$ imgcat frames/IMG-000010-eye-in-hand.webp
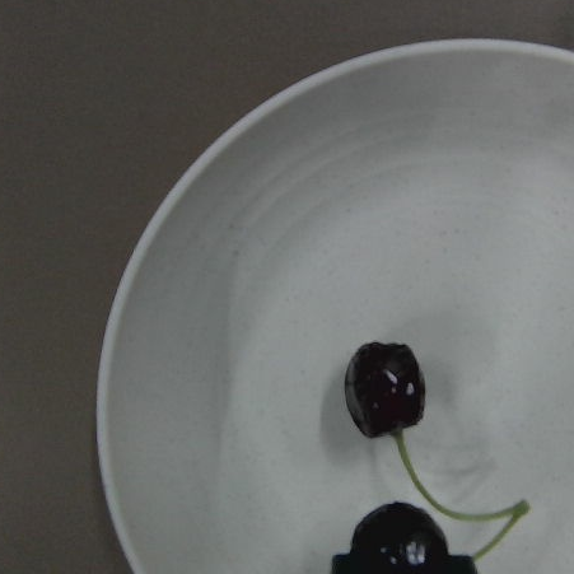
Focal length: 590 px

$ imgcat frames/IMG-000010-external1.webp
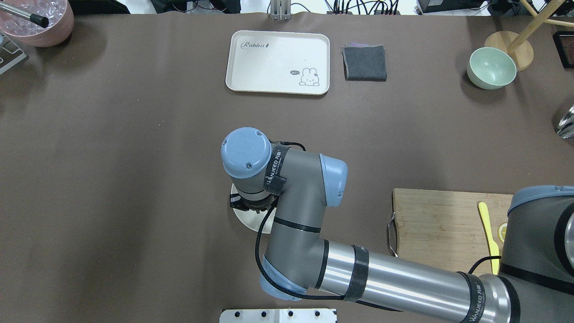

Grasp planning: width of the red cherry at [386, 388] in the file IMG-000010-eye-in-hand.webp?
Approximately 2 cm

